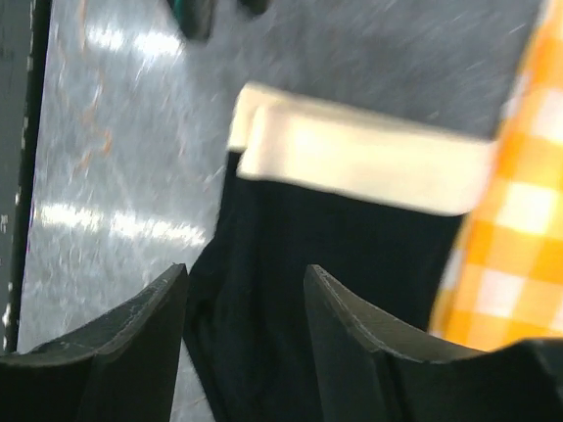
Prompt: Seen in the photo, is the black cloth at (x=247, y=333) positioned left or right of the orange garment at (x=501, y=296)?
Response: left

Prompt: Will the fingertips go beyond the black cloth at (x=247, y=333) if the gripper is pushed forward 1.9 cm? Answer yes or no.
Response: yes

